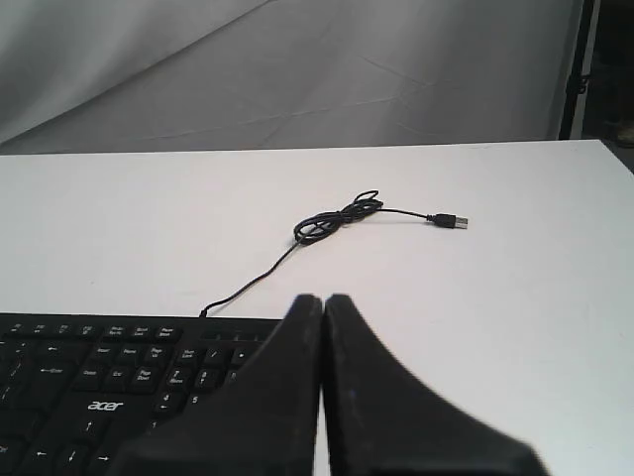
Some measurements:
### how far away is point (39, 80) from the camera in this shot
Give it in centimeters. Return JSON.
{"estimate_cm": 120.5}

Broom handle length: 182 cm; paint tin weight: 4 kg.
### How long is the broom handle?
182 cm

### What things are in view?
A black Acer keyboard with a USB cable, a white table, a grey sheet behind it and the dark gripper fingers are in view.

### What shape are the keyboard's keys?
The keys are mostly square or rectangular.

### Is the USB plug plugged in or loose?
Loose on the table

### How far from the camera would you say point (429, 410) is? Give it in centimeters. Return JSON.
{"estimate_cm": 6.6}

### Estimate depth: the keyboard near (110, 381). Give it in centimeters. Return JSON.
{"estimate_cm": 32.7}

